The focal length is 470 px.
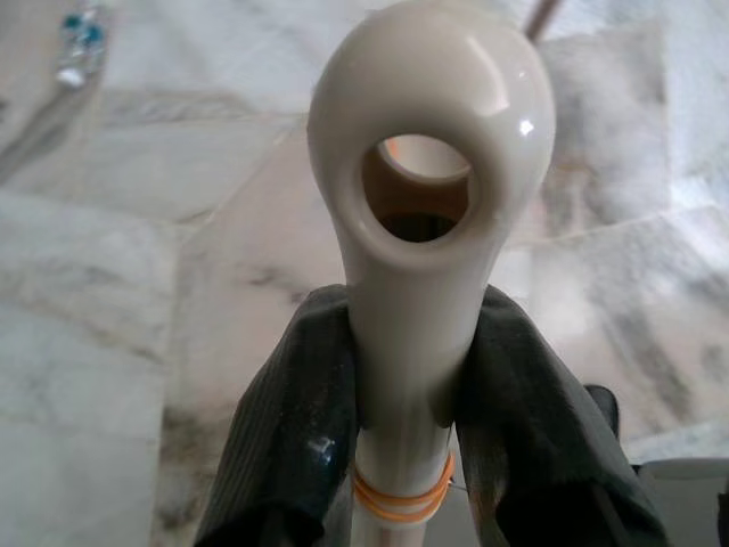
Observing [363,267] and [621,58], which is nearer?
[363,267]

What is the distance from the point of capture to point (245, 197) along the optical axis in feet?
2.248

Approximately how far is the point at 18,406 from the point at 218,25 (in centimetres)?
64.5

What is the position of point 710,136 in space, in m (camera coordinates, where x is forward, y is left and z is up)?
(0.718, -0.533, 0.214)

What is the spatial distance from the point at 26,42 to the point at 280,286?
555mm

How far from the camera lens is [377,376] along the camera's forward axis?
73 mm

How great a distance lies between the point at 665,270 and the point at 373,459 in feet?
2.450

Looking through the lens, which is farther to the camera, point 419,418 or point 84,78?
point 84,78

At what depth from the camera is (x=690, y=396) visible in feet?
2.197

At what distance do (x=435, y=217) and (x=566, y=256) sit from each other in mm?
678

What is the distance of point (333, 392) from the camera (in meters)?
0.061

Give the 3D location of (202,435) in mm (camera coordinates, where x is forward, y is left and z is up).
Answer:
(647, 235, -229)

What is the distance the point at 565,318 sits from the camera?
673mm

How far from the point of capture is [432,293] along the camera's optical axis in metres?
0.061

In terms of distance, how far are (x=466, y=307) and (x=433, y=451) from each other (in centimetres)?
3.8

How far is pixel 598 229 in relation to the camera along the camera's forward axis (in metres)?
0.691

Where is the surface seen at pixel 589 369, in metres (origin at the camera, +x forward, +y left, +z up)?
(0.666, -0.319, -0.140)

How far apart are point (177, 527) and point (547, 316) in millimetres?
600

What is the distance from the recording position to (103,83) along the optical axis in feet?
2.334

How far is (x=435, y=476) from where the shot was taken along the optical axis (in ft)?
0.322
